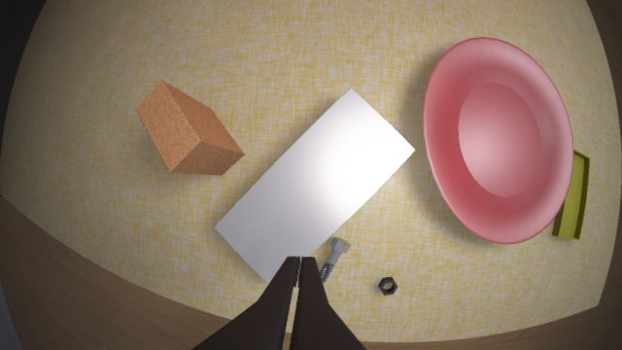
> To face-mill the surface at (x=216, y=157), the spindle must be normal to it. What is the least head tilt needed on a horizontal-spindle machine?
0°
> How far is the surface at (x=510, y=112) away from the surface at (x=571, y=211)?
17.0 cm
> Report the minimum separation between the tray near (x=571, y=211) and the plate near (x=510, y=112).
1.3 cm
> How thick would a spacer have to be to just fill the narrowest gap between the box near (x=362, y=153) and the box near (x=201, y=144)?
3.3 cm
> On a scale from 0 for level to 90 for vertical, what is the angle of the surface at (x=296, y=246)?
0°
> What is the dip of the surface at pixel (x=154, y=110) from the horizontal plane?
0°
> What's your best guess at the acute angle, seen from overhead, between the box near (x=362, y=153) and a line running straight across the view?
45°
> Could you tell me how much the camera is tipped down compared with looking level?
84°
